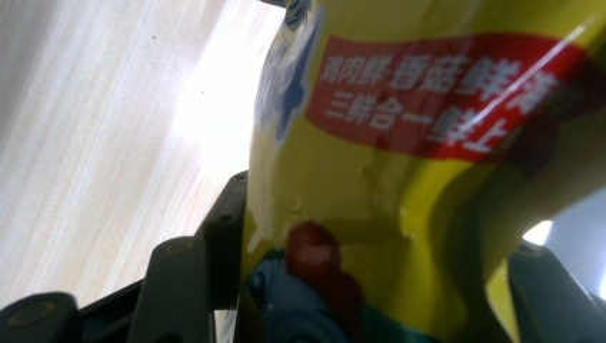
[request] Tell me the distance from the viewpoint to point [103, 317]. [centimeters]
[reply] 7.1 centimeters.
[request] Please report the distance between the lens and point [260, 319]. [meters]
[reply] 0.068 meters.
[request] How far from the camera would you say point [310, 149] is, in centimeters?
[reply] 6.2 centimeters.
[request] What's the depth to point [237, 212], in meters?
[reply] 0.090 meters.
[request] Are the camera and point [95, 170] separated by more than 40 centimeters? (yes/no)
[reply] No.
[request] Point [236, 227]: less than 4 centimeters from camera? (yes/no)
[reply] No.
